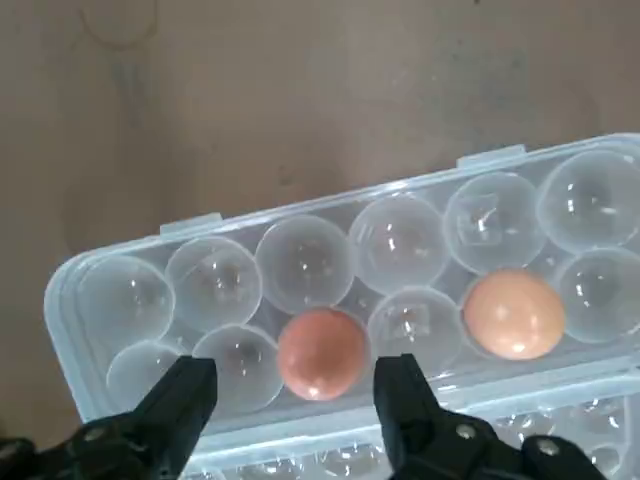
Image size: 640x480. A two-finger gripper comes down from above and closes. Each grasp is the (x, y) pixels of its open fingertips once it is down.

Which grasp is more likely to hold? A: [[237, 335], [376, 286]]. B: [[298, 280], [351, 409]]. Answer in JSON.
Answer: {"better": "B", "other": "slips"}

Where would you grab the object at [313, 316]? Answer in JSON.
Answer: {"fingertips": [[256, 340], [389, 354]]}

